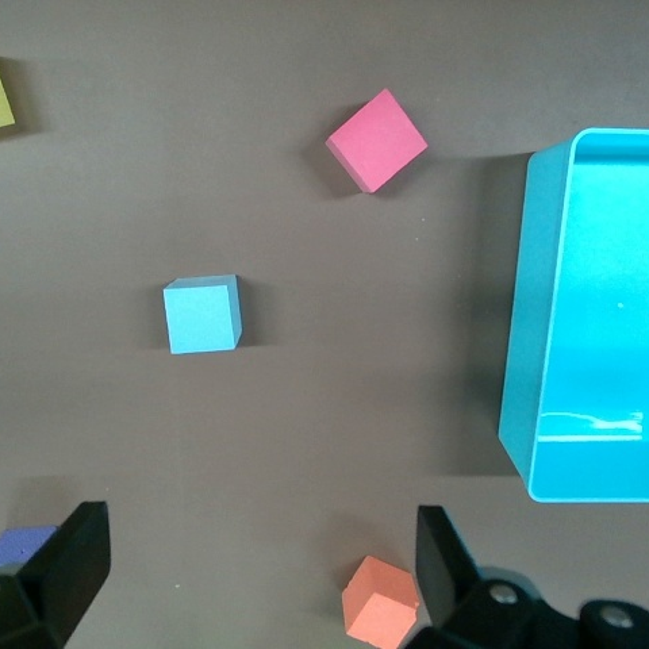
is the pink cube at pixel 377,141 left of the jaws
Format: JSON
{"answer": false}
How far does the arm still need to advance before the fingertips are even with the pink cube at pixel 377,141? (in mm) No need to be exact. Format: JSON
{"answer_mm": 292}
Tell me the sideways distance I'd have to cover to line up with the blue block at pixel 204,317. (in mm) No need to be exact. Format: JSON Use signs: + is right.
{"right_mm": -72}
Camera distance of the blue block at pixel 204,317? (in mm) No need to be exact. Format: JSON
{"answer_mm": 461}
